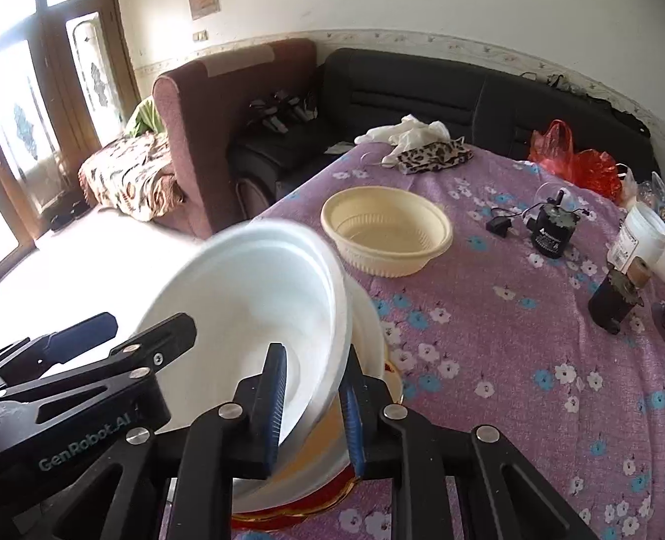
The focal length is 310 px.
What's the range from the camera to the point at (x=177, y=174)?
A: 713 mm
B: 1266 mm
B
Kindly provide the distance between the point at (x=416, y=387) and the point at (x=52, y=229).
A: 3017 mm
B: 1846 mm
A
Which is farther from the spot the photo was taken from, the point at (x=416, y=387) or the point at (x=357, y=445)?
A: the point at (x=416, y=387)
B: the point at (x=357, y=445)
A
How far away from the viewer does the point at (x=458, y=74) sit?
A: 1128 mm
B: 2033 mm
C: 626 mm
A
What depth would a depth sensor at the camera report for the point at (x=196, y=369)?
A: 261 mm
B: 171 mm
B
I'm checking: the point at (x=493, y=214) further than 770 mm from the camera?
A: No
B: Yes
A
